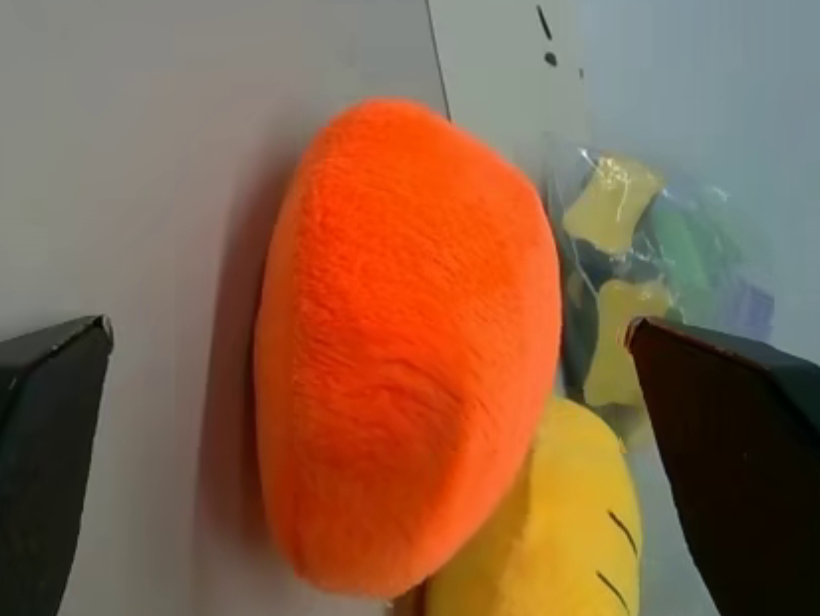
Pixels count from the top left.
Input: How wide does the small oval orange plush toy at pixel (406,344) measure?
Output: 0.053 m
Input: Need depth of the yellow plush at pixel (533,607) from the camera.
Output: 0.178 m
Input: What's the span of the small oval orange plush toy at pixel (406,344) along its longest direction?
Output: 0.083 m
